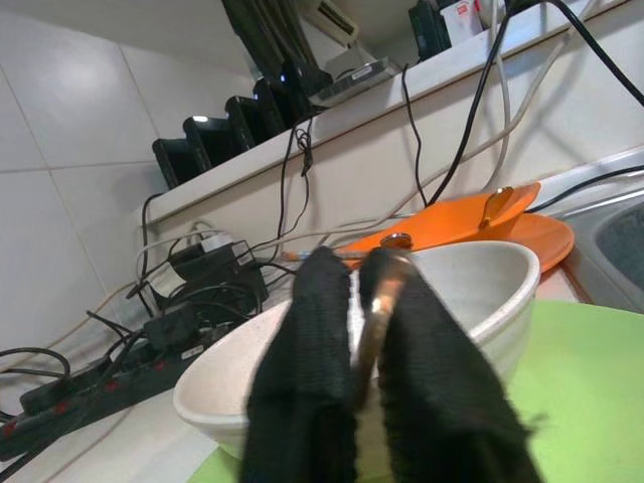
(1) Camera distance of the surface at (549, 209)? Answer in a sentence.
Solution: I'd say 51.6 centimetres.
(2) depth from camera for the surface at (531, 50)
Answer in a sentence.
Solution: Its depth is about 49.9 centimetres.
(3) I'd like the distance from the camera to the surface at (47, 132). Tell me briefly.
Solution: 69.2 centimetres, roughly.
